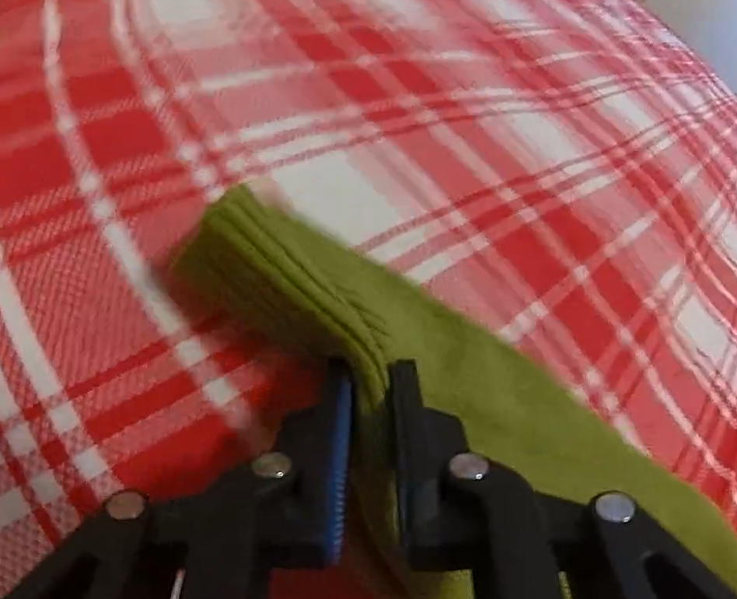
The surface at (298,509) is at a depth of 3 in.
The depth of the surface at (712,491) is 7 in.
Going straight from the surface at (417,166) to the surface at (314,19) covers 5 in.
